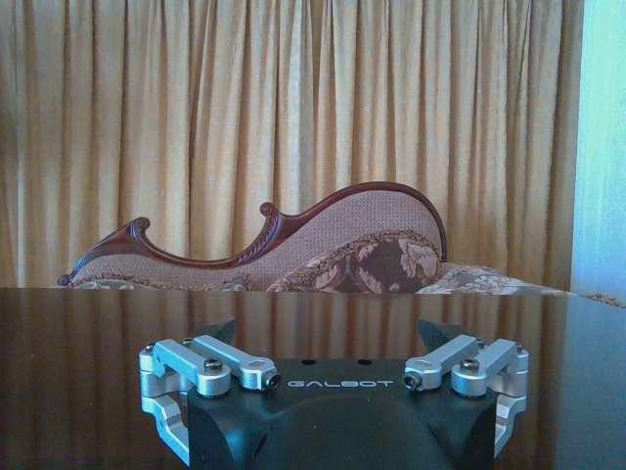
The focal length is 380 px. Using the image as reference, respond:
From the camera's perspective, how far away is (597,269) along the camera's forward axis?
1.75 metres

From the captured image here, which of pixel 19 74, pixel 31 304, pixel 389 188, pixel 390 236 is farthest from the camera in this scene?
pixel 19 74

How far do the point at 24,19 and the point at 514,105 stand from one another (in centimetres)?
284.4

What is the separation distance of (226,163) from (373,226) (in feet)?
3.31

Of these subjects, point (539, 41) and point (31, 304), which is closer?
point (31, 304)

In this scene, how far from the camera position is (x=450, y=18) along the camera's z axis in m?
2.26

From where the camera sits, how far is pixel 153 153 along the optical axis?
85.94 inches

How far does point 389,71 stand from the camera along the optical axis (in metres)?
2.26

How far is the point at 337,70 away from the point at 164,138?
1074 millimetres

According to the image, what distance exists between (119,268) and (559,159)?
8.249ft

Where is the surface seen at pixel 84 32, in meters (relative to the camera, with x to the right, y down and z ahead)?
(-1.250, -1.140, 2.112)

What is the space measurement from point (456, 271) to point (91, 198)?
197.1 cm

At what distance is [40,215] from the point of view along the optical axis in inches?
84.59

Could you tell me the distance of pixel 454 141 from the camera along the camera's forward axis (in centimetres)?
228.6

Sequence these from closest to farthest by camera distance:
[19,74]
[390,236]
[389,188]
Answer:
[390,236], [389,188], [19,74]

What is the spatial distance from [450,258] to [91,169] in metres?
2.16

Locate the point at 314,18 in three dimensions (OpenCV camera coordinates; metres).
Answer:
(0.032, -1.272, 2.206)

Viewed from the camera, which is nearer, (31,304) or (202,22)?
(31,304)

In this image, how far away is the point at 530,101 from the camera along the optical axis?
2.32 metres

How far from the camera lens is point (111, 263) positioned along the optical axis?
1.61 metres

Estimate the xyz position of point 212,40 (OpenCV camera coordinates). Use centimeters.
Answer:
(-54.9, -112.3, 217.0)

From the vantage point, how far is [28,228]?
212.1 cm

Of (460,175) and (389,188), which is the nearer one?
(389,188)
